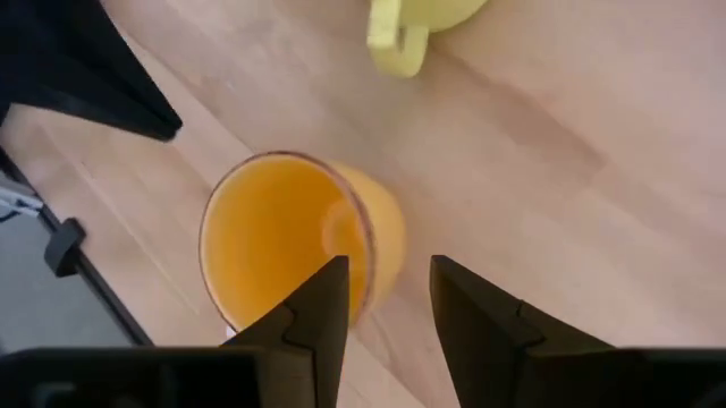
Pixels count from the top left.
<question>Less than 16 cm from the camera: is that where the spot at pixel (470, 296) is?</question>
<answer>Yes.</answer>
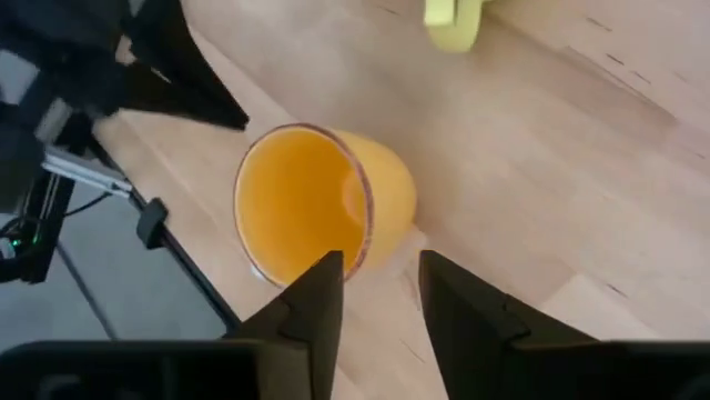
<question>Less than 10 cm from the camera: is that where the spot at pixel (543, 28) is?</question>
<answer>No.</answer>
